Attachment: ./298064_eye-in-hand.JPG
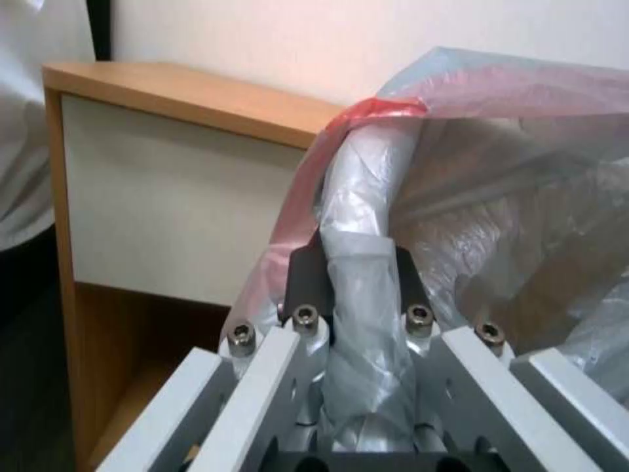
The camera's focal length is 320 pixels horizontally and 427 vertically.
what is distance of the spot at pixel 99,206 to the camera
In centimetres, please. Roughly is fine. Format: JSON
{"value_cm": 30}
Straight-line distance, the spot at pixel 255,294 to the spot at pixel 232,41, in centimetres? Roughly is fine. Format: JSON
{"value_cm": 52}
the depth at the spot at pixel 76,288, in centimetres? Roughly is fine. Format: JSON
{"value_cm": 33}
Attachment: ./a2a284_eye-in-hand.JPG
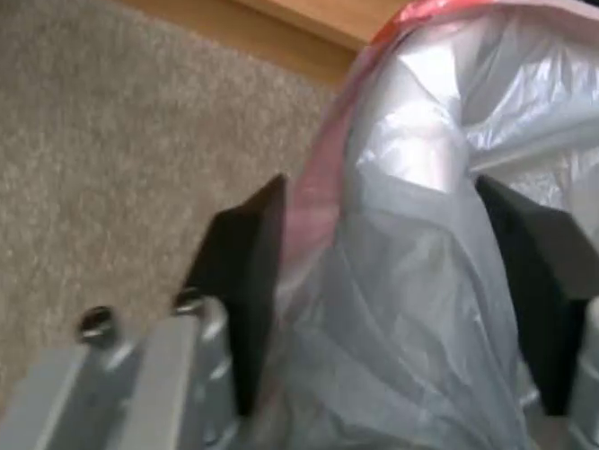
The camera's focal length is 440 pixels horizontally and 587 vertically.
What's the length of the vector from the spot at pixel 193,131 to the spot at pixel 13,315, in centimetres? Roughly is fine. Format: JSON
{"value_cm": 17}
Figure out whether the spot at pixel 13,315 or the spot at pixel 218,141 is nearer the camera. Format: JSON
{"value": "spot at pixel 13,315"}
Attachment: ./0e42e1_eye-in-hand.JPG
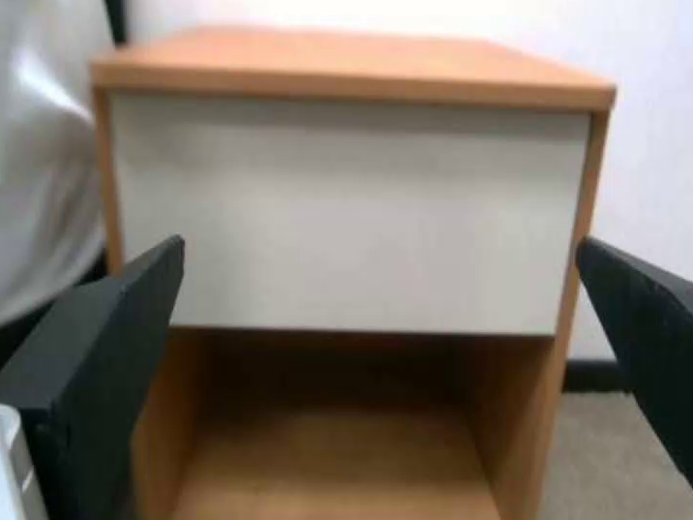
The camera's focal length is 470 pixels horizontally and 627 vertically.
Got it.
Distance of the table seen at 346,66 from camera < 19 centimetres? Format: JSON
{"value": false}
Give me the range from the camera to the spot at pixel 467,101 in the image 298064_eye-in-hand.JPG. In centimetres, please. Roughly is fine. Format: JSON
{"value_cm": 9}
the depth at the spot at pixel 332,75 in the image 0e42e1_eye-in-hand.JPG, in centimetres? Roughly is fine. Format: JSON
{"value_cm": 32}
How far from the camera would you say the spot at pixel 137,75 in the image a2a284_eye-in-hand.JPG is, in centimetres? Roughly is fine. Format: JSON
{"value_cm": 41}
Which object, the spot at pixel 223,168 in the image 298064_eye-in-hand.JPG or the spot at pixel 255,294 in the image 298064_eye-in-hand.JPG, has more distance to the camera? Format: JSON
{"value": "spot at pixel 223,168 in the image 298064_eye-in-hand.JPG"}
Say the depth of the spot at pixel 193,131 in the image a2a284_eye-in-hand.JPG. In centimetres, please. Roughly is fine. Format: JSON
{"value_cm": 40}
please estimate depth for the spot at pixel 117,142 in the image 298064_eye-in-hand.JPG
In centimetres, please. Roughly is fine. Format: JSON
{"value_cm": 28}
